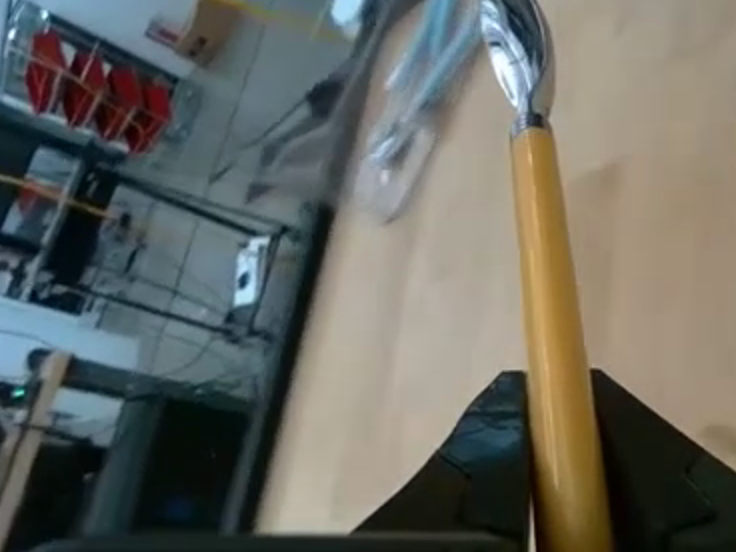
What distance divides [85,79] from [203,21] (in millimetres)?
929

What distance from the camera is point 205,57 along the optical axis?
487.7cm

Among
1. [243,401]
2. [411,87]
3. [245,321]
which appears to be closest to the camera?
[411,87]

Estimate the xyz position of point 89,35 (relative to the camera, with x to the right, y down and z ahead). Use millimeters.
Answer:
(-1935, -1699, 4997)

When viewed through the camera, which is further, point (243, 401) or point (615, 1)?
point (243, 401)

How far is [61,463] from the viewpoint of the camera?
2841 mm

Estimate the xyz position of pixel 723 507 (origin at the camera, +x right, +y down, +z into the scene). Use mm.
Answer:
(34, 22, 56)

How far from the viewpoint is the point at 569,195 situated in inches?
13.59

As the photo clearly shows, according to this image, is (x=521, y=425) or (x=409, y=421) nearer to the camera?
(x=521, y=425)

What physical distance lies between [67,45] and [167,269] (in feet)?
7.189

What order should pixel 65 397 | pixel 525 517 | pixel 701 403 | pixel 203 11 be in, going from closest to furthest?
pixel 525 517, pixel 701 403, pixel 65 397, pixel 203 11

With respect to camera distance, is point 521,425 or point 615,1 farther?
point 615,1

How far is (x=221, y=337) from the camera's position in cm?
366.5

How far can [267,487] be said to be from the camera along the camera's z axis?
21.68 inches

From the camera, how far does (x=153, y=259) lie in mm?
3828

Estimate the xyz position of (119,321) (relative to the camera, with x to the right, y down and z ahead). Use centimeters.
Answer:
(-136.0, 25.6, 387.2)

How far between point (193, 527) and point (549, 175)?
260.7cm

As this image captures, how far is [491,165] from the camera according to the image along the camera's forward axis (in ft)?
1.401

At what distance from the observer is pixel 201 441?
8.340ft

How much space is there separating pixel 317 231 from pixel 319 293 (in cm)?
6.6

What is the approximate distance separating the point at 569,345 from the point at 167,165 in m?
5.029

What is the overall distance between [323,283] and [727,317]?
419 millimetres

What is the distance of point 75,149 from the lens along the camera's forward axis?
2892 mm
